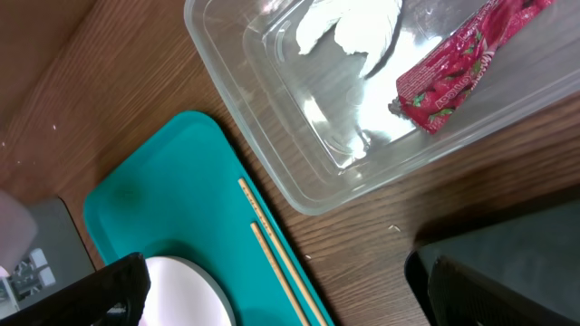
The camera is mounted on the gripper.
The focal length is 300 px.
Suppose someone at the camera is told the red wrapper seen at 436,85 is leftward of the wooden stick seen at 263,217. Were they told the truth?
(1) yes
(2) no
(2) no
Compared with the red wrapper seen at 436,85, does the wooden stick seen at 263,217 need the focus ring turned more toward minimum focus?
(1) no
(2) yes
(1) no
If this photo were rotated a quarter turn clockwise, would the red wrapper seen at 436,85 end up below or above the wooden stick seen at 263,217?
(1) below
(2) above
(1) below
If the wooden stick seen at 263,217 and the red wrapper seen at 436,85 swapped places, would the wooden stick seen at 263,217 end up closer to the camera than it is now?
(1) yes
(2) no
(1) yes
